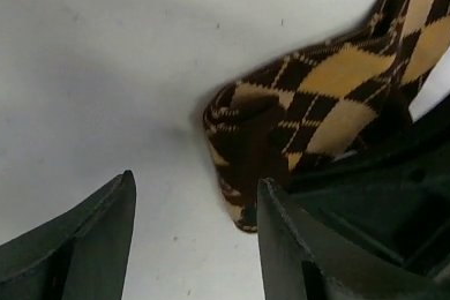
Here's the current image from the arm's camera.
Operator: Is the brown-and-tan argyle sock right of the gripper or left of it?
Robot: right
